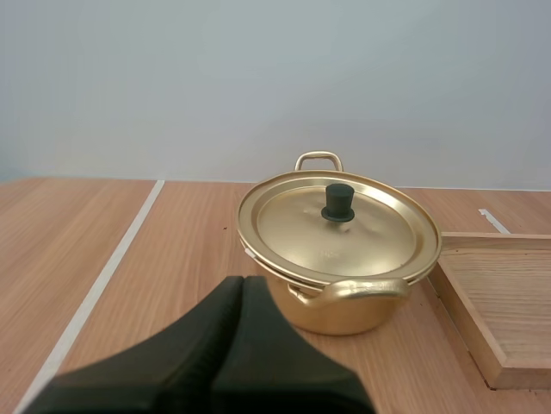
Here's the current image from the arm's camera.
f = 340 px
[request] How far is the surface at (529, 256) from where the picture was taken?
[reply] 355 mm
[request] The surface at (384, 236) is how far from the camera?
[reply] 266 mm
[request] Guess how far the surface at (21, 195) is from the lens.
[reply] 433 mm
